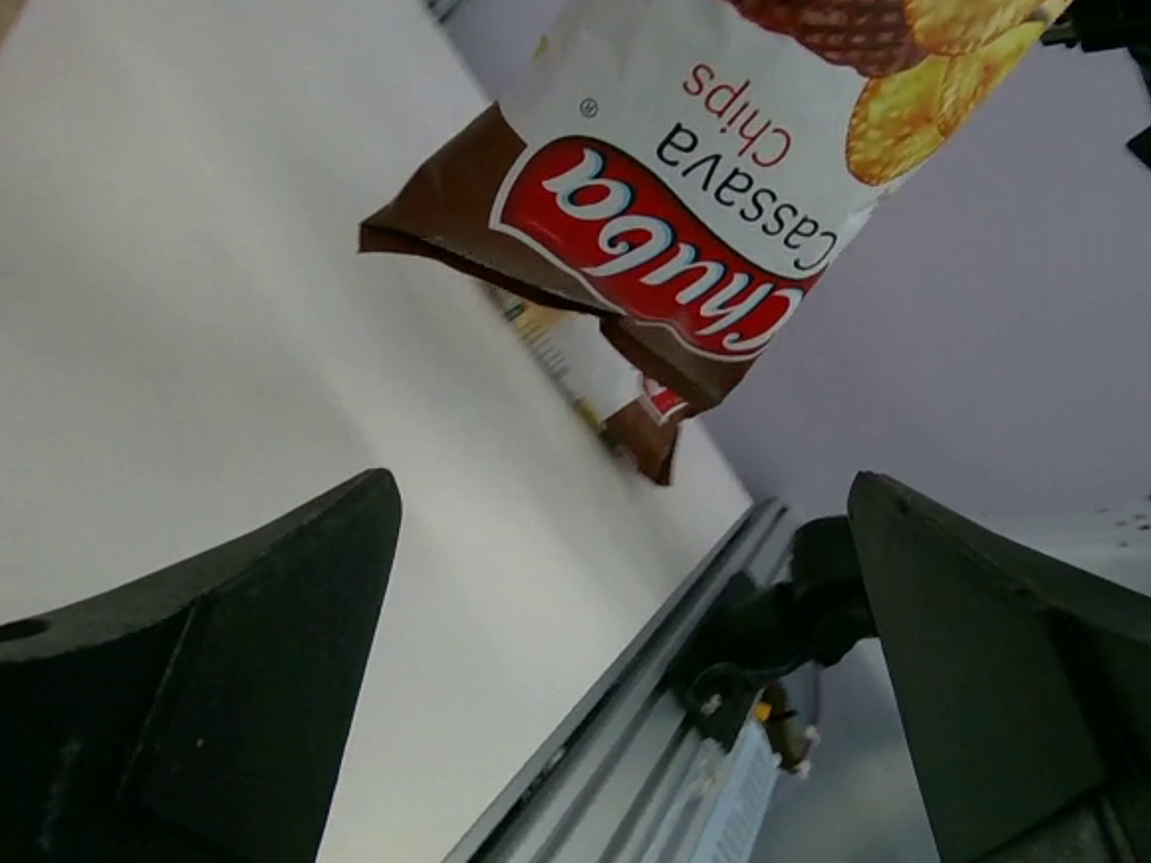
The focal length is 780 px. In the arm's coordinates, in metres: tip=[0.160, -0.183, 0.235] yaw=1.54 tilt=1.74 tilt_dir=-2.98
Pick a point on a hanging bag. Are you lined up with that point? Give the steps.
Hanging bag: pixel (695, 189)
Going straight down, the gripper lands at: (70, 861)
Offset right in the image ≈ 0.006 m
Offset up in the image ≈ 0.138 m
Image right, in the arm's axes = (cos(yaw), sin(yaw)) = (cos(1.54), sin(1.54)) = (0.031, 1.000)
Image up, in the arm's axes = (-sin(yaw), cos(yaw)) = (-1.000, 0.031)
Move = offset right × image right + offset up × image up = 0.006 × (0.031, 1.000) + 0.138 × (-1.000, 0.031) = (-0.138, 0.010) m
New position = tip + move = (0.160, -0.183) + (-0.138, 0.010) = (0.022, -0.173) m
Distance to move = √((-0.138)² + 0.010²) = 0.138 m
Lined up (within 0.02 m)? 0.138 ≥ 0.02, so no
